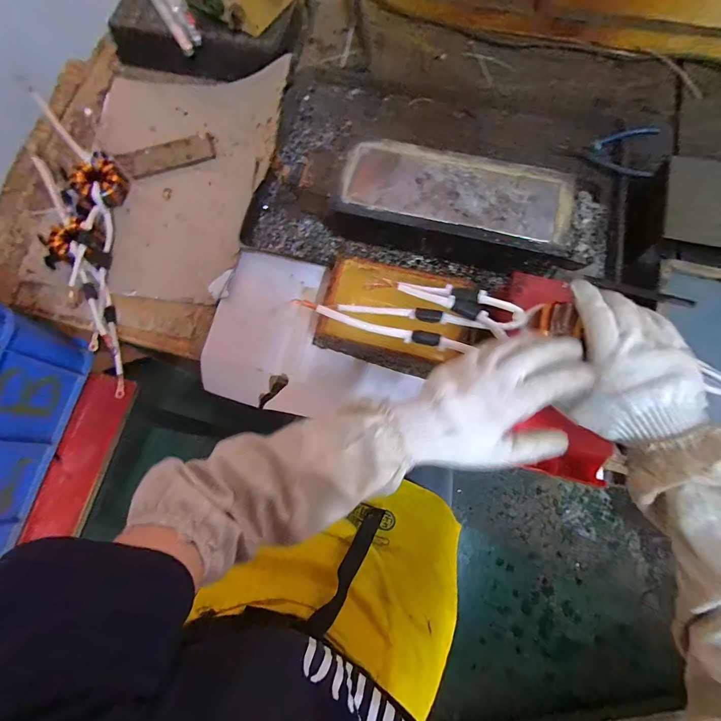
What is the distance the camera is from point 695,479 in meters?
0.252

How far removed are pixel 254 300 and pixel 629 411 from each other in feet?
1.646

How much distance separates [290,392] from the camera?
0.541m

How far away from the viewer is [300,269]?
1.969ft

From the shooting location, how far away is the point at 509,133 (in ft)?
2.165

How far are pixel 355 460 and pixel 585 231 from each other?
468 mm

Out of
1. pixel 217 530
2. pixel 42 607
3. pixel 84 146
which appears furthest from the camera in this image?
pixel 84 146

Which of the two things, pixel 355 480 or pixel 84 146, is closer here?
pixel 355 480

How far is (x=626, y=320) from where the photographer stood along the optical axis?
0.327m

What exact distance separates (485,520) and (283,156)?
119.3 centimetres

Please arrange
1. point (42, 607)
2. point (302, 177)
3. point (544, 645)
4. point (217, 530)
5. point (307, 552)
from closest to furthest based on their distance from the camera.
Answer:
point (42, 607) < point (217, 530) < point (307, 552) < point (302, 177) < point (544, 645)

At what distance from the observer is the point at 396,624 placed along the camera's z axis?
45.1cm

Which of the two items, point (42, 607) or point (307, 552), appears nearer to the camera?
point (42, 607)

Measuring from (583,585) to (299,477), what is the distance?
1.284 meters

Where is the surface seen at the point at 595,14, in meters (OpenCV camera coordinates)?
(0.448, -0.659, 0.700)

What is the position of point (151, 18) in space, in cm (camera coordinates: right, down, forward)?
(-40.6, -66.5, 71.4)

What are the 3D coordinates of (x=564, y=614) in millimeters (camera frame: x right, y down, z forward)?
(624, 774, 1122)

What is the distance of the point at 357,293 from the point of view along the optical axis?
1.724 ft

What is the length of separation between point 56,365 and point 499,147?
0.823m

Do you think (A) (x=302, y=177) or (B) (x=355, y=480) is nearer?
(B) (x=355, y=480)

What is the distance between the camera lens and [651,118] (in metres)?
0.692

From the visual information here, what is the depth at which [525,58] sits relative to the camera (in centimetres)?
73.0

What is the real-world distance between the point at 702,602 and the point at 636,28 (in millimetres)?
996
